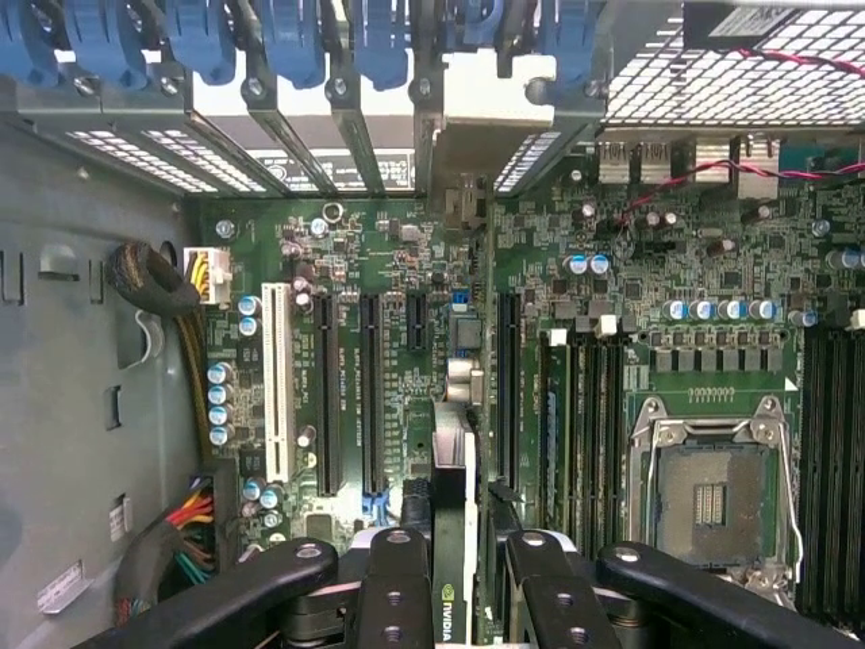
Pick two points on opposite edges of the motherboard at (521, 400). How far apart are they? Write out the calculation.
Physical size ≈ 27.4 cm
Endpoints: (211, 422), (812, 380)
Size in the image = √((812 - 211)² + (422 - 380)²) = 602 px
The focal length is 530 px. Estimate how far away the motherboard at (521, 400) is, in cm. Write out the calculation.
Depth = focal length · physical size / size in the image = 530 · 27.4 / 602 = 24.1 cm
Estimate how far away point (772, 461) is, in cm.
24.6
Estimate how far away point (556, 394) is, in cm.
24.2
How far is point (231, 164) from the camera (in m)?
0.18
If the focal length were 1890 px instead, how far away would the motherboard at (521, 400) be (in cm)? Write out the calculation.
Depth = focal length · physical size / size in the image = 1890 · 27.4 / 602 = 86.0 cm
